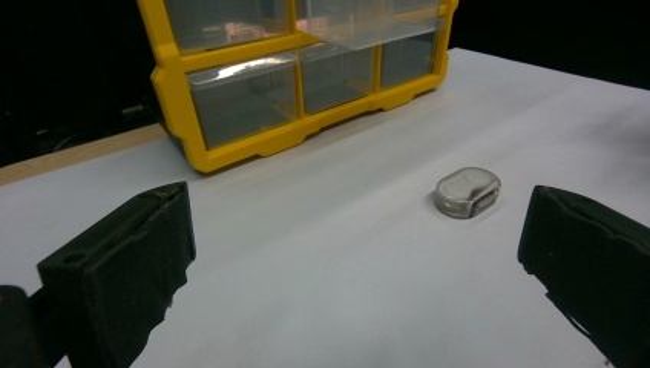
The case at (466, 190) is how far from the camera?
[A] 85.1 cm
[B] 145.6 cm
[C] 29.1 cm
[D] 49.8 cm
C
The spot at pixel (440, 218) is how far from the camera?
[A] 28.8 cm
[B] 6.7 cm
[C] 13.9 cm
A
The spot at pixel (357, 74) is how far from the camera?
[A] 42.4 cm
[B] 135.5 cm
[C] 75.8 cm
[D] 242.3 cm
A
